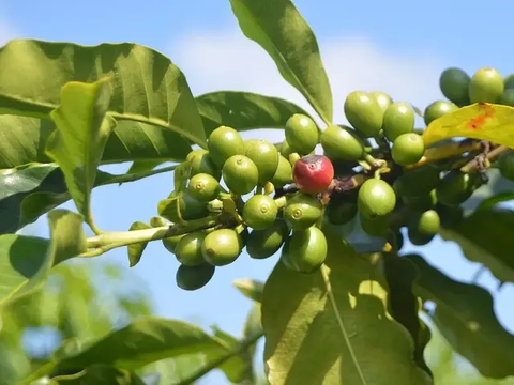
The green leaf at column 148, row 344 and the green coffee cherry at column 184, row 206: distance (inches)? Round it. 4 in
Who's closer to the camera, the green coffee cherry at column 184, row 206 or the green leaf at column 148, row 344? The green coffee cherry
